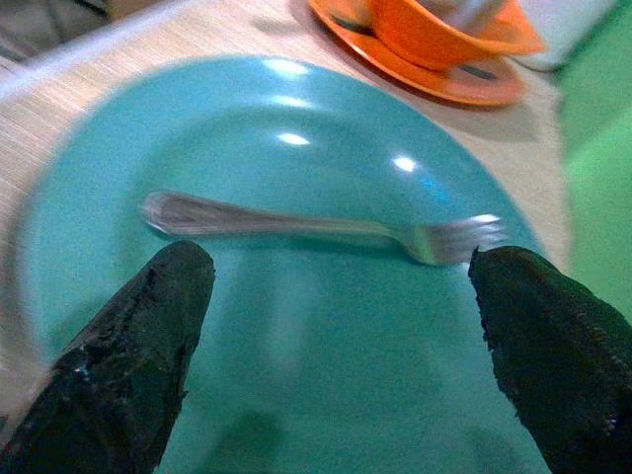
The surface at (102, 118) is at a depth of 0.156 m.
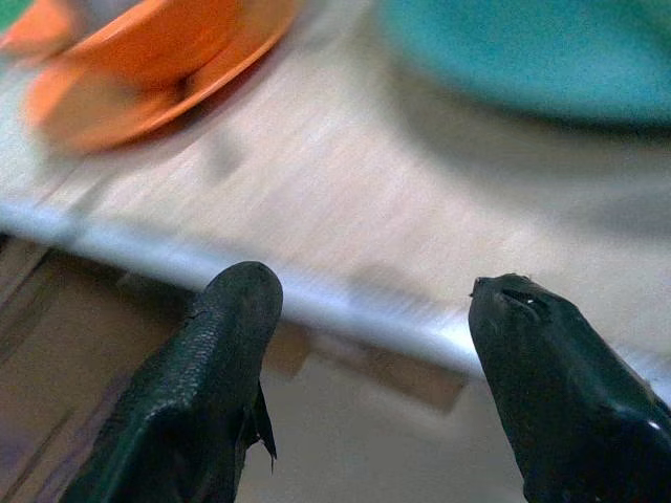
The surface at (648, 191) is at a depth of 0.131 m.
